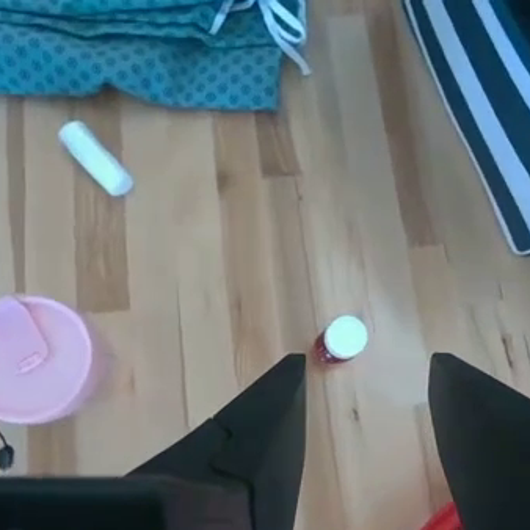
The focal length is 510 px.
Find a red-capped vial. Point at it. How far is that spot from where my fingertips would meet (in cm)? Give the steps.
Where the fingertips would meet: pixel (370, 373), depth ≈ 10.9 cm
Red-capped vial: pixel (344, 339), depth ≈ 36.3 cm
Ahead = object depth - fingertip depth = 36.3 - 10.9 = 25.4 cm
Right of the fingertips ≈ 0.6 cm
Down from the fingertips ≈ 1.9 cm
Total distance = √(ahead² + right² + down²) = √(25.4² + 0.6² + 1.9²) = 25.5 cm
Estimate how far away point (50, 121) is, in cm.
48.0
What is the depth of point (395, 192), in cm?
50.0
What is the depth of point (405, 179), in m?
0.504
